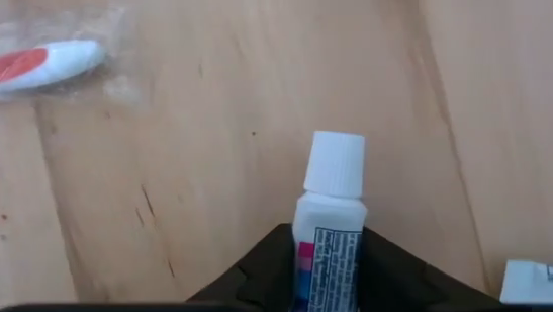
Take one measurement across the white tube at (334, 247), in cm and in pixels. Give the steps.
Real span ≈ 1.7 cm
Opposite edges: (296, 246), (358, 249)
Span in pixels = √((358 - 296)² + (249 - 246)²) = 62 px
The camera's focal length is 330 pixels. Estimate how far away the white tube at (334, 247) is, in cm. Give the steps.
Distance from the camera = focal length × real span / span in pixels = 330 × 1.7 / 62 = 9.0 cm
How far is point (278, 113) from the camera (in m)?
0.110
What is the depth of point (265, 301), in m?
0.062
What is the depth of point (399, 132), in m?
0.110
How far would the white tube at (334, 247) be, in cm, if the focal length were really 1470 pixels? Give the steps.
Distance from the camera = focal length × real span / span in pixels = 1470 × 1.7 / 62 = 40.3 cm
